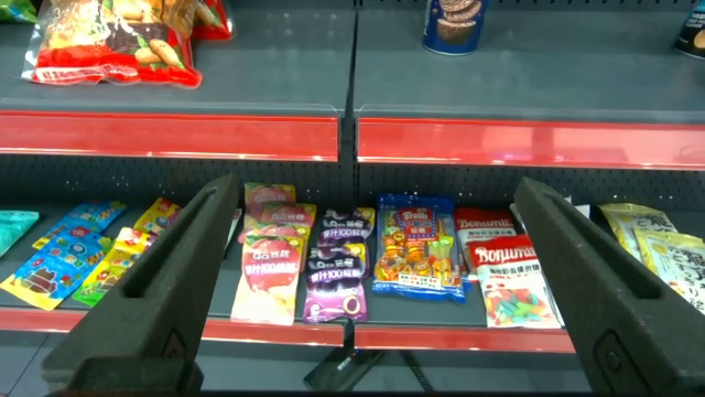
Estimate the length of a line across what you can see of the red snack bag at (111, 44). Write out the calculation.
Physical span ~ 17.5 cm
Endpoints: (31, 44), (190, 44)
Span in the image = 190 - 31 = 159 px
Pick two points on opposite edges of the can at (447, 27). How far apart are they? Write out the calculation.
Physical span ~ 6.3 cm
Endpoints: (424, 27), (481, 27)
Span in the image = 481 - 424 = 57 px
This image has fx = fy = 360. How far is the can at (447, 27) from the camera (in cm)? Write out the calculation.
Depth = focal length * physical span / span in the image = 360 * 6.3 / 57 = 39.8 cm
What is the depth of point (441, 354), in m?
0.932
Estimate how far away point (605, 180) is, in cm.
75.3
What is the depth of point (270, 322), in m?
0.602
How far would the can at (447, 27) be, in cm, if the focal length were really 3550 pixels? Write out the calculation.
Depth = focal length * physical span / span in the image = 3550 * 6.3 / 57 = 392.4 cm
